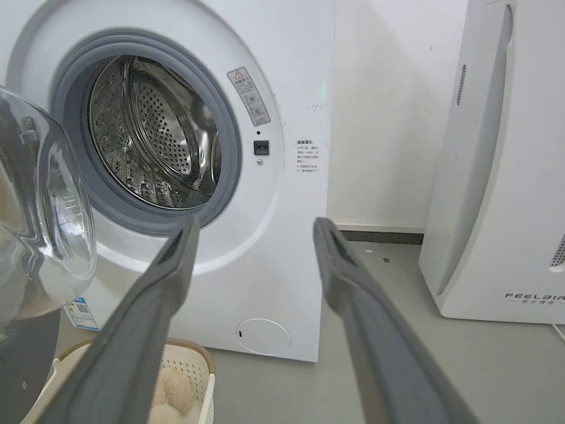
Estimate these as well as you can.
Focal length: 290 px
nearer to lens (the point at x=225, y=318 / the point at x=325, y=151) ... The point at x=325, y=151
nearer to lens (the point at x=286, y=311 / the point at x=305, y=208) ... The point at x=305, y=208
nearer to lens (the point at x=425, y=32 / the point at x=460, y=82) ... The point at x=460, y=82
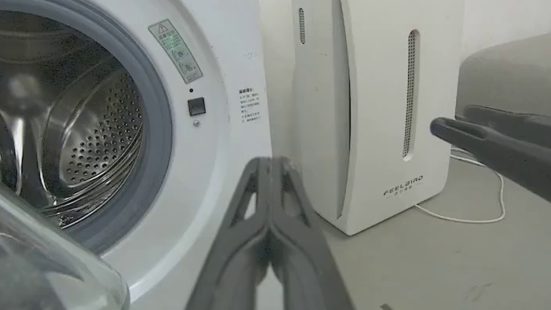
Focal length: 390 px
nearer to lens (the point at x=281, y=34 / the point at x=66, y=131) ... The point at x=66, y=131
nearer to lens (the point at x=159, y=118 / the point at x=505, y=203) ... The point at x=159, y=118
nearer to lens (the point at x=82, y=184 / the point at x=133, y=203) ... The point at x=133, y=203
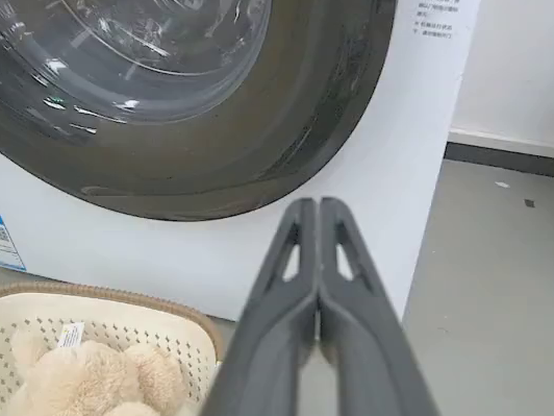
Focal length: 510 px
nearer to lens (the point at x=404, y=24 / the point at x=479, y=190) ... The point at x=404, y=24
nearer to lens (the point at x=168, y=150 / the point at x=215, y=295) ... The point at x=168, y=150
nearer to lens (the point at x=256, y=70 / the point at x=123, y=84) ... The point at x=256, y=70
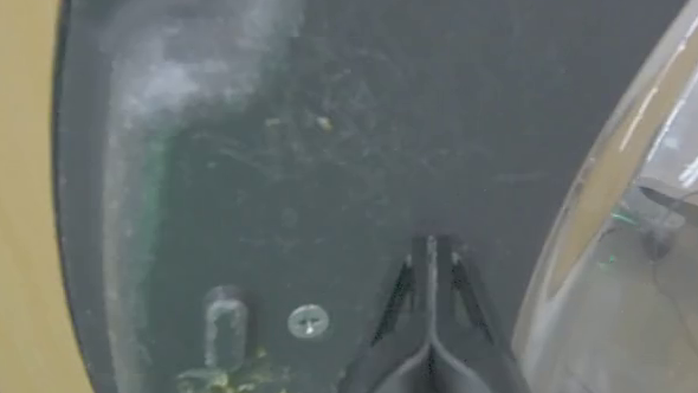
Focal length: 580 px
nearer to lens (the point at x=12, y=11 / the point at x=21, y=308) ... The point at x=12, y=11
